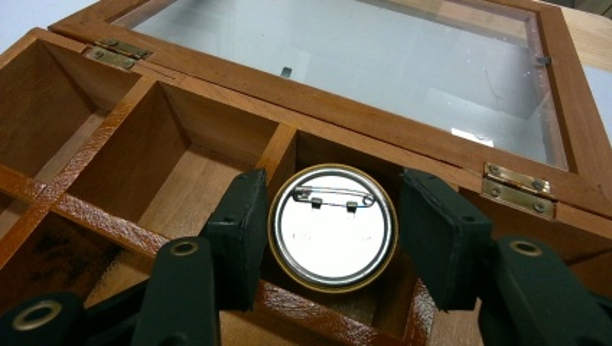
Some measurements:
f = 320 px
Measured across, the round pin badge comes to 37 mm.
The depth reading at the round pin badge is 91 mm.
